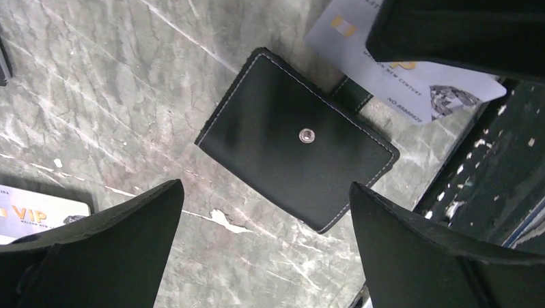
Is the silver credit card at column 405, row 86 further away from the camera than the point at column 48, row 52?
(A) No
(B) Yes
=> (A) No
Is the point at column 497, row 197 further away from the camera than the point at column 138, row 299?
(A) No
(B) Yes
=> (B) Yes
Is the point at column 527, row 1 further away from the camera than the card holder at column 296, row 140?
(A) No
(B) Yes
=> (A) No
